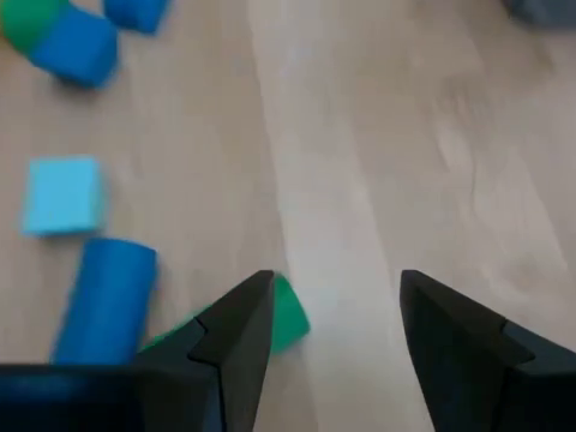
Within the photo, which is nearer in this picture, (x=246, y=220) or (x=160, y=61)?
(x=246, y=220)

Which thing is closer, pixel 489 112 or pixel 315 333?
pixel 315 333

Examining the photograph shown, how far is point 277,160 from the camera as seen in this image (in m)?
0.208

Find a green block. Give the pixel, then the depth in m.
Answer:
[289,317], 0.152 m

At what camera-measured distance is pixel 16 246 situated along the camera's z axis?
18.6 cm

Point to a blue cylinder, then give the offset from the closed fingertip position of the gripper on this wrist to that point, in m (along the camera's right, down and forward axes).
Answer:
[105,305], offset (-0.085, 0.015, 0.043)

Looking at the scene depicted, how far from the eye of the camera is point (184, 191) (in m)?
0.199

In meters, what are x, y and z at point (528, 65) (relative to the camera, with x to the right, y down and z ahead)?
(0.152, -0.095, 0.238)

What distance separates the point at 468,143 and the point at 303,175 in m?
0.097

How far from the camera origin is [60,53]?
20.2 centimetres

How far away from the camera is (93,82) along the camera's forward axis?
0.207 meters

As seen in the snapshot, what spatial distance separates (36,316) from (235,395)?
0.488ft

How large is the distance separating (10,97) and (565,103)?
1.053 feet

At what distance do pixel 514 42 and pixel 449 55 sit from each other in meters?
0.048

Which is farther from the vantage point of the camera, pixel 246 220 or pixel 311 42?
pixel 311 42

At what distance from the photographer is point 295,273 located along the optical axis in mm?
186

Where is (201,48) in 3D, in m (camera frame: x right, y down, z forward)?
(-0.052, -0.100, 0.234)

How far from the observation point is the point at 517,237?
196 mm

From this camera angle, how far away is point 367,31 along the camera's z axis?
24.4 centimetres

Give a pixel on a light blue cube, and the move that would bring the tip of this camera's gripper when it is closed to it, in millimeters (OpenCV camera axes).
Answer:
(63, 195), offset (-116, -28, 69)
